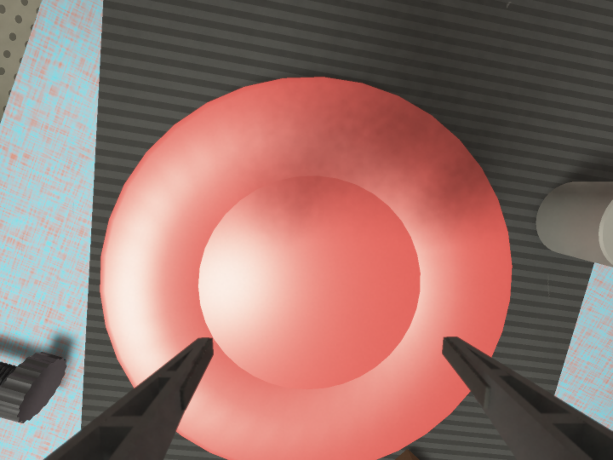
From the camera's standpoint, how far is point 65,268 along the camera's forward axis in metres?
0.204

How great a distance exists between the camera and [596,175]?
0.212 meters

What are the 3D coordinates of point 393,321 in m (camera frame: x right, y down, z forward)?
(0.062, 0.065, 0.217)

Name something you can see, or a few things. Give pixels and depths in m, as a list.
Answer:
- plate [307, 268]: 0.207 m
- cylinder [579, 221]: 0.182 m

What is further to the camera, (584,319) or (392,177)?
(584,319)

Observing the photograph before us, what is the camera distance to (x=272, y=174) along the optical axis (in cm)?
19.5

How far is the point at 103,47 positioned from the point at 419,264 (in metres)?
0.242

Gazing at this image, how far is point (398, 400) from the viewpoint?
218 millimetres

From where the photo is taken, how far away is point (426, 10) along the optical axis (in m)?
0.190

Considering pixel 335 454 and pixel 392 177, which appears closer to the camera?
pixel 392 177

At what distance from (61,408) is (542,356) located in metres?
0.357

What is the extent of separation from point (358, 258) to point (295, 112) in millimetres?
102

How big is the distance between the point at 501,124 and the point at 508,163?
2.6 cm

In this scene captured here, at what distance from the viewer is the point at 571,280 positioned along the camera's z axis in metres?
0.223

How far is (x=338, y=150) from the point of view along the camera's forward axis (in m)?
0.191

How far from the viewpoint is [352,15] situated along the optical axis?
0.188 meters

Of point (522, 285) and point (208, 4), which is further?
point (522, 285)

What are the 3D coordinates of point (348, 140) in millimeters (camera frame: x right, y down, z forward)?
(26, -56, 189)
